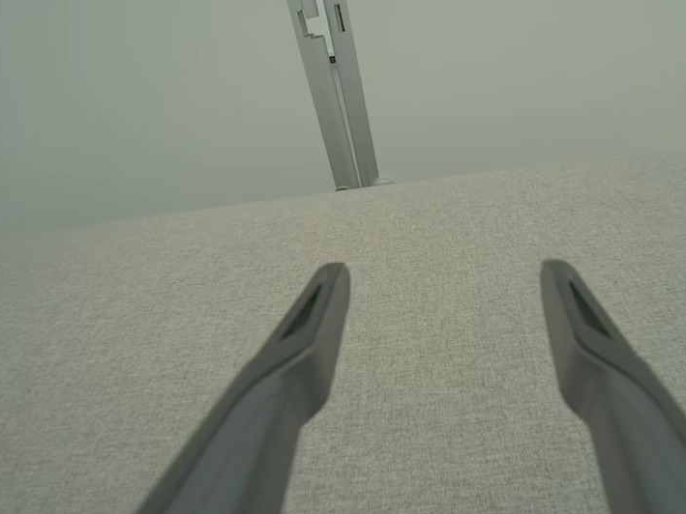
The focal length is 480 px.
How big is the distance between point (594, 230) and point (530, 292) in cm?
9.0

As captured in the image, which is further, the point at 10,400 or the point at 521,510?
the point at 10,400

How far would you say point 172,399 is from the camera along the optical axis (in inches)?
10.90

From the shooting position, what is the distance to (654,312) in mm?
250

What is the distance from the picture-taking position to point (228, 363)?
0.949ft

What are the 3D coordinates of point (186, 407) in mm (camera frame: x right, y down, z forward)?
(-81, 79, 270)

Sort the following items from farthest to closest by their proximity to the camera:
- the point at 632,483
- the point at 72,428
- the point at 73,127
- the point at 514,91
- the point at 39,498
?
1. the point at 73,127
2. the point at 514,91
3. the point at 72,428
4. the point at 39,498
5. the point at 632,483

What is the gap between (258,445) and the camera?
2.79 inches

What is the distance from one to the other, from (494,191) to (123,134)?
0.612 metres

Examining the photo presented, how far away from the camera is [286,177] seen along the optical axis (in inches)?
31.25

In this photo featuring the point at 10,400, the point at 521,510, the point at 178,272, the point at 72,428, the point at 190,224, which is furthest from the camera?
the point at 190,224

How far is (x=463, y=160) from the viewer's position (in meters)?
0.746

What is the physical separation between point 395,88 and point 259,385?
2.239 feet

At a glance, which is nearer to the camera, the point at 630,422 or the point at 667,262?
the point at 630,422

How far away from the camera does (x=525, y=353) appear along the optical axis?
0.247 m

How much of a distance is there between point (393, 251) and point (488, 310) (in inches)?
3.74

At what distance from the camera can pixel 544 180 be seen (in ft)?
1.373

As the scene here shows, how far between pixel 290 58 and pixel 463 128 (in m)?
0.275

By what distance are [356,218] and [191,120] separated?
0.455 m

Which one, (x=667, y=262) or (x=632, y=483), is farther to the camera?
(x=667, y=262)

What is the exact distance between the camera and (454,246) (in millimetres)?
342

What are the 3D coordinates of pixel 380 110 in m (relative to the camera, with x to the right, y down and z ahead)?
(0.058, -0.224, 0.722)

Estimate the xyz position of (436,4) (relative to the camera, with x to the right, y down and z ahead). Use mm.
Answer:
(126, -347, 626)
